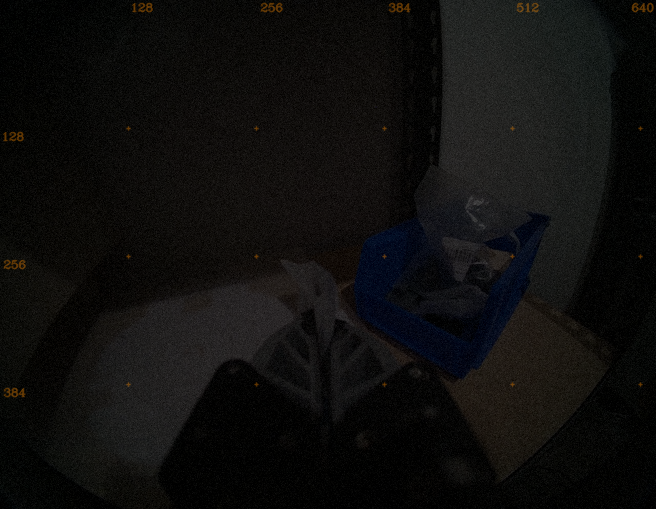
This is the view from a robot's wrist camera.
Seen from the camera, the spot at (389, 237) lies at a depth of 21 cm.
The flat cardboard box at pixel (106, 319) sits 17 cm from the camera.
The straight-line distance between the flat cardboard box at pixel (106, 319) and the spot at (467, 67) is 56 cm.
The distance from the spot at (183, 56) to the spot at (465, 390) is 39 cm.
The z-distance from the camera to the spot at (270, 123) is 28 cm.
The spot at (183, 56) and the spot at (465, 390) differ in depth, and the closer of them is the spot at (465, 390).
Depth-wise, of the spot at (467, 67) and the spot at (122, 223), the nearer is the spot at (122, 223).
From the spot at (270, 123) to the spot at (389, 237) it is 20 cm.
